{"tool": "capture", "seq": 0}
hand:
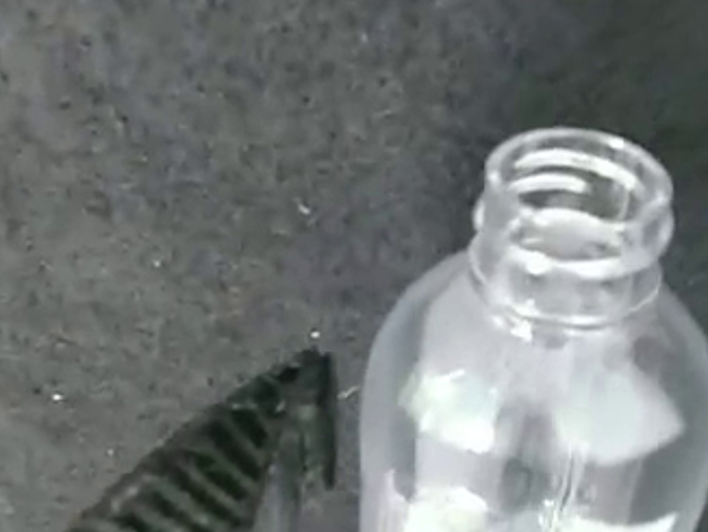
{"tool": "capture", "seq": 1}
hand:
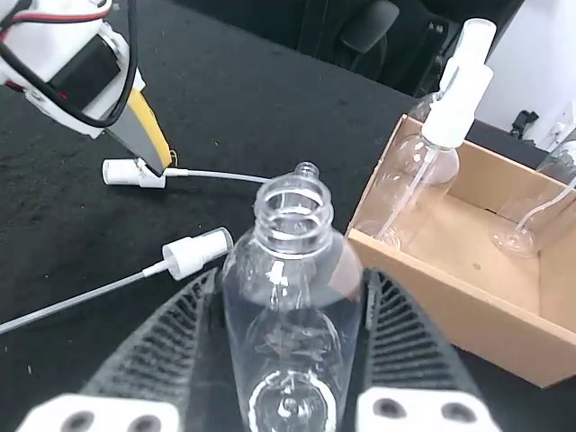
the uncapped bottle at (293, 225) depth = 10.6 centimeters
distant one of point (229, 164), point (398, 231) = Point (229, 164)
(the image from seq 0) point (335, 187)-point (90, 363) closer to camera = Point (335, 187)
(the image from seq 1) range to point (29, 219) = 28.3 centimeters
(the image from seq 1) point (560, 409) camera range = 25.8 centimeters
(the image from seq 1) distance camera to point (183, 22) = 47.8 centimeters
